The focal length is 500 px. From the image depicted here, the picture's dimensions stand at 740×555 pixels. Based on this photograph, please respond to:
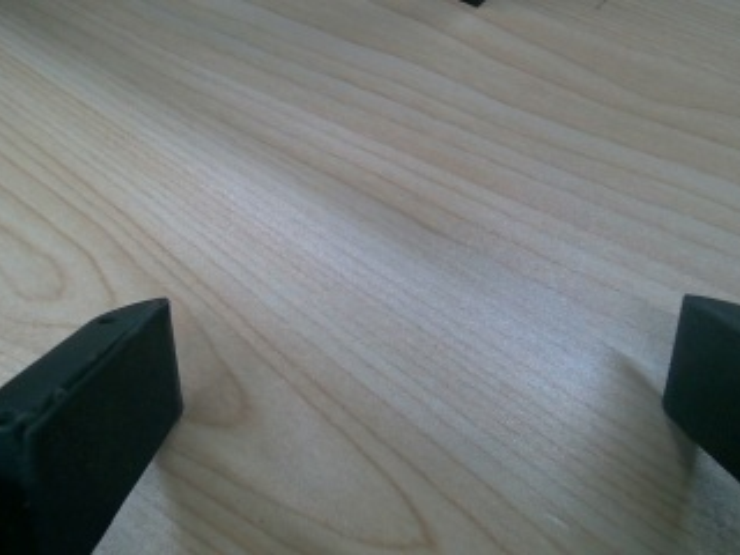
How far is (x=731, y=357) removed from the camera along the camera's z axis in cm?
7.0

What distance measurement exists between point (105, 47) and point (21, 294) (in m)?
0.078

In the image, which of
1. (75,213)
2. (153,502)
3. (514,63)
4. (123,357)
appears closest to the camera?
(123,357)

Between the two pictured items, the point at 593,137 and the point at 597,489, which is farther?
the point at 593,137

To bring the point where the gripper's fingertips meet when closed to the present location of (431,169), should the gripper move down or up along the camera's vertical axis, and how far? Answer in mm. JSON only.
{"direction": "up", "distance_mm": 32}

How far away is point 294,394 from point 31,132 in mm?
99

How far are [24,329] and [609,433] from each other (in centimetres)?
11.8

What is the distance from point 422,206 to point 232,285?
4.6 cm

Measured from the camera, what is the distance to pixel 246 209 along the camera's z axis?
11.7 cm

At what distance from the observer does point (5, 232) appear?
11.5 centimetres

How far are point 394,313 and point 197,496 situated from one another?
50mm

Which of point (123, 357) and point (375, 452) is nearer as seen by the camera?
point (123, 357)

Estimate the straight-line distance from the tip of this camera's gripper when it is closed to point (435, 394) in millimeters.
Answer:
23

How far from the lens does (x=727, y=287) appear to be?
0.347 feet

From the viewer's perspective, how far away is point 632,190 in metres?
0.118

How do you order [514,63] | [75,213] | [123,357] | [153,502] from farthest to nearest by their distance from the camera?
[514,63] > [75,213] > [153,502] > [123,357]

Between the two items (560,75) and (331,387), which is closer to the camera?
(331,387)

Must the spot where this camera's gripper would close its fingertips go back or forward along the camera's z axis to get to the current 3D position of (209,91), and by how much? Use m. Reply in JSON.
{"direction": "forward", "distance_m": 0.022}

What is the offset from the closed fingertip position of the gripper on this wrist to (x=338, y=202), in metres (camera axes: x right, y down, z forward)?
(-0.016, -0.024, 0.005)

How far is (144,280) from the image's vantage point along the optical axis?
10.9 cm

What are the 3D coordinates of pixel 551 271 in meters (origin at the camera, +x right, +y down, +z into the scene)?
(0.039, -0.001, 0.108)

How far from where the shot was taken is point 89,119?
0.130m

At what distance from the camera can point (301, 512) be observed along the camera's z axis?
88 millimetres

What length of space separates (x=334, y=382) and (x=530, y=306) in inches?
1.71

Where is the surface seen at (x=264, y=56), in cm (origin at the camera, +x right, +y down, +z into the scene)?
(-2.9, -6.2, 14.0)

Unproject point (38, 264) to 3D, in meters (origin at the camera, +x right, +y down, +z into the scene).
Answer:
(-0.073, -0.003, 0.111)

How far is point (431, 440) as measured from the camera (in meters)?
0.093
